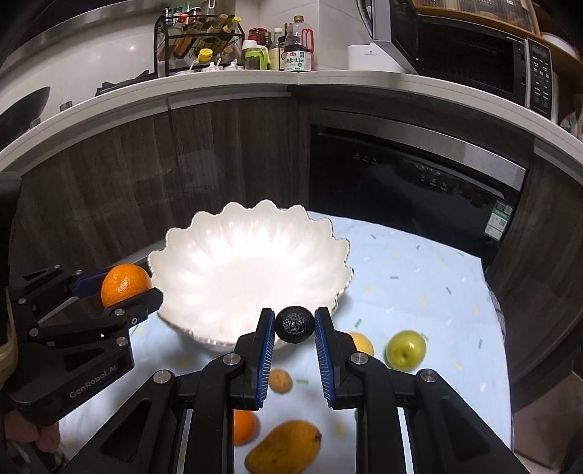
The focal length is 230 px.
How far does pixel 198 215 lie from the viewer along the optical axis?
1.249 feet

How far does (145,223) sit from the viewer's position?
0.481 m

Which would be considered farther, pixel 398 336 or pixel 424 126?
pixel 424 126

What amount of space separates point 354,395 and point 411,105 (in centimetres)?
54.3

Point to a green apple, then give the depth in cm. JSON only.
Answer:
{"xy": [406, 350], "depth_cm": 20.6}

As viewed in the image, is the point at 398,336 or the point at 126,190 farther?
the point at 126,190

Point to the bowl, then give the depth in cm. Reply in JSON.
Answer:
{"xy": [248, 269], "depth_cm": 36.7}

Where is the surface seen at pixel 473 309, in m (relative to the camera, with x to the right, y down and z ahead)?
(0.287, 0.109, 0.271)

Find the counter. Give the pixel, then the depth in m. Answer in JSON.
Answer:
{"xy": [275, 76], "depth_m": 0.514}

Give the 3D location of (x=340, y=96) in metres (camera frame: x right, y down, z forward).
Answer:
(0.127, -0.373, 0.524)

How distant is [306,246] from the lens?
38.2 cm

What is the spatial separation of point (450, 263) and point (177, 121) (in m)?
0.636

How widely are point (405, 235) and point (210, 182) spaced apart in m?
0.479

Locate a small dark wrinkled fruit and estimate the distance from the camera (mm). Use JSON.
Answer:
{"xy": [294, 325], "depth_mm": 109}

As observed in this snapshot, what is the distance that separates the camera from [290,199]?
794mm

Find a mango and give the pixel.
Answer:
[284,454]

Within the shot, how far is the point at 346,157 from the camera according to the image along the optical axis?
60.1 cm

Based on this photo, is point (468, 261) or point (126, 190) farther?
point (126, 190)

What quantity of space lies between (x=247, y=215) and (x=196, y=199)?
0.226 metres

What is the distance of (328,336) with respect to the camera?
0.286 feet

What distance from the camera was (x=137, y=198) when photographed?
1.448 feet

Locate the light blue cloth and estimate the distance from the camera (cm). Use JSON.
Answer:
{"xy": [422, 292], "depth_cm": 31.8}

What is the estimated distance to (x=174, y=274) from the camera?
0.314 metres
